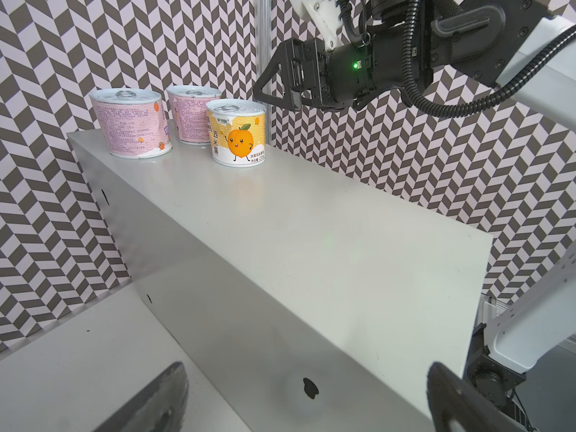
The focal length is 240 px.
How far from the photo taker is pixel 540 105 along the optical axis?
0.21 metres

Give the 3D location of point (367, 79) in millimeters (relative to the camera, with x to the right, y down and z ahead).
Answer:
(95, -147, 287)

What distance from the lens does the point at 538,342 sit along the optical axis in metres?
0.26

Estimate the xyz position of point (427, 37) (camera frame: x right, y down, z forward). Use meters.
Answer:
(0.134, -0.160, 0.237)

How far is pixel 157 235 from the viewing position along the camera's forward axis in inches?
11.37

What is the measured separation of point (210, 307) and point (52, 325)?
0.51m

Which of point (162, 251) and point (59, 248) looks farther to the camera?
point (59, 248)

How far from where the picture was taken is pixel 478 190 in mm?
563

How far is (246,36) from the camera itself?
706 mm

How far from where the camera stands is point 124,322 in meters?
0.52

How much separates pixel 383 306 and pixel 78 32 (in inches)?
24.14

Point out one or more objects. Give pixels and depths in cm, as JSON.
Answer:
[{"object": "orange-yellow can", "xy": [237, 132], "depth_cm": 31.4}]

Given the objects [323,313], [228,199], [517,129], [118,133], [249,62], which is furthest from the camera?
[249,62]

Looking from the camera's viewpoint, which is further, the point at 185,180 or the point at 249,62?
the point at 249,62

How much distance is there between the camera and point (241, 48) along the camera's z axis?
0.71 meters

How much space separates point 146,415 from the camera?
6.8 cm

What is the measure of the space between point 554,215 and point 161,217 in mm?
754

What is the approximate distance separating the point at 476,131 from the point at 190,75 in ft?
2.22
